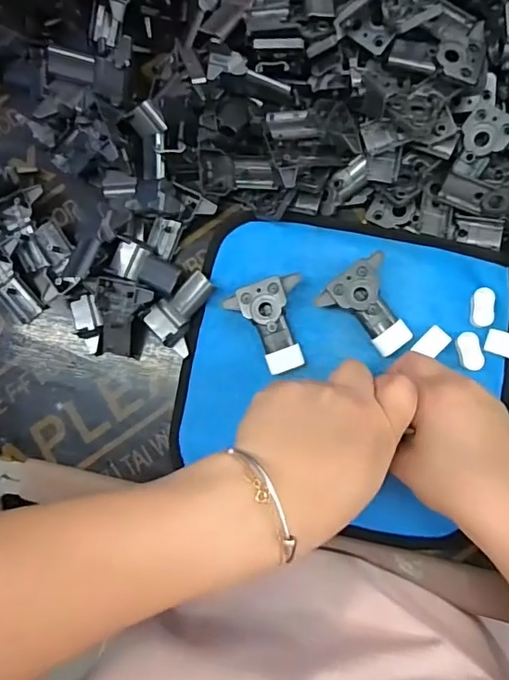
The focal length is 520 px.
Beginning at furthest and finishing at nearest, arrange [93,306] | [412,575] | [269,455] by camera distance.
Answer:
[93,306] > [412,575] > [269,455]

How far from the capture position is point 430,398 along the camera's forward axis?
0.301m

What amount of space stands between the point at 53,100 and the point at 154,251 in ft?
0.433

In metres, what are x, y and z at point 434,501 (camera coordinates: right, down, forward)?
(0.104, 0.093, 0.301)

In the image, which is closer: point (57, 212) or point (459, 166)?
point (459, 166)

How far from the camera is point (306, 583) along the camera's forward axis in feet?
1.098

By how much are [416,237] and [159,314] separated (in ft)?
0.640

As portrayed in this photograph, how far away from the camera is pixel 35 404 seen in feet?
1.345

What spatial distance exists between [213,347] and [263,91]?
0.604 feet

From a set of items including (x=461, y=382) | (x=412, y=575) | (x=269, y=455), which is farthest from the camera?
(x=412, y=575)

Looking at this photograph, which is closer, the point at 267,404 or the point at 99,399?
the point at 267,404

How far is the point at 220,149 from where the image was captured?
0.365m

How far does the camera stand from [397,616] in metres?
0.292

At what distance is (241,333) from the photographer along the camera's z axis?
0.378 metres

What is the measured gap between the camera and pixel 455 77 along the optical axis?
328 mm

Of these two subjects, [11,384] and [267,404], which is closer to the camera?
[267,404]

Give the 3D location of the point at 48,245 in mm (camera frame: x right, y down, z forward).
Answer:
(-157, -73, 397)

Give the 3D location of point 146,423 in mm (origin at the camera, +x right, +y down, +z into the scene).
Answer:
(-80, 61, 394)

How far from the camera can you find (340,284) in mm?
351

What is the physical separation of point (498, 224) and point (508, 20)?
125 millimetres

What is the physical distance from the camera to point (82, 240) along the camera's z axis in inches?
15.10

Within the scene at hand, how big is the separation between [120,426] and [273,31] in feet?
0.983
